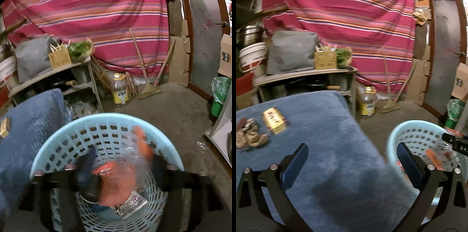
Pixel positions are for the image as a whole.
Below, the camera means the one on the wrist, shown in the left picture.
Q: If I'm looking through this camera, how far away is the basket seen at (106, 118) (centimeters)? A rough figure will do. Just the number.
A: 23
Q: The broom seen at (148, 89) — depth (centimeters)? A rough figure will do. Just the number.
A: 122
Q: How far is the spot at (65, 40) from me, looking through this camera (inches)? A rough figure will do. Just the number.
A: 32
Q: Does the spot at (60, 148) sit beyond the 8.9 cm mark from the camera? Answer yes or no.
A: Yes
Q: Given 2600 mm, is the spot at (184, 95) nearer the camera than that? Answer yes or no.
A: Yes
